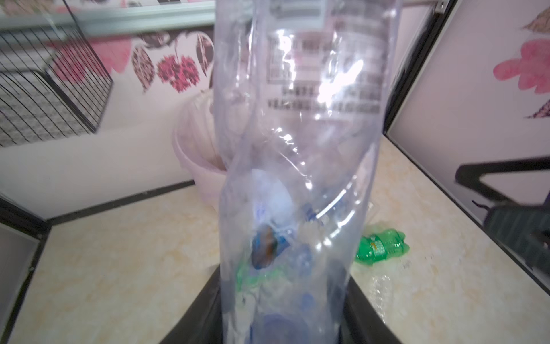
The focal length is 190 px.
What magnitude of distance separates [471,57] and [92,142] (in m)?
0.999

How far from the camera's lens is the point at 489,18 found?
1.542 ft

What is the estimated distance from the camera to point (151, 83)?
0.427m

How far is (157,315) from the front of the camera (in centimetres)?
40.4

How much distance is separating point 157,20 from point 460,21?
74.5 centimetres

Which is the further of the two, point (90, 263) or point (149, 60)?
point (90, 263)

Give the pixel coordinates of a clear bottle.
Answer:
[297, 119]

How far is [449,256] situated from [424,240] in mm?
59

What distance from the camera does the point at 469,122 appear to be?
55.7 centimetres

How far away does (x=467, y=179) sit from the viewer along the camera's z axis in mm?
178

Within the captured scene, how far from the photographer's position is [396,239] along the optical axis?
1.492 feet

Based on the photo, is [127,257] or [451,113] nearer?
[127,257]

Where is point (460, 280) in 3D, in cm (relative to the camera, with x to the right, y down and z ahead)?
(43.0, 25.8, 45.3)

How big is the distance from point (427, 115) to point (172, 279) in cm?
88.7

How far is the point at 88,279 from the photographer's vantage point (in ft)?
1.451

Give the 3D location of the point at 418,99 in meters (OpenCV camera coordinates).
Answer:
(0.495, -0.212, 0.679)

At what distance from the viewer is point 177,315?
403 millimetres

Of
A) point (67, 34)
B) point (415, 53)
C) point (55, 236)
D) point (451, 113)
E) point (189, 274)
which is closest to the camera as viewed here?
point (67, 34)
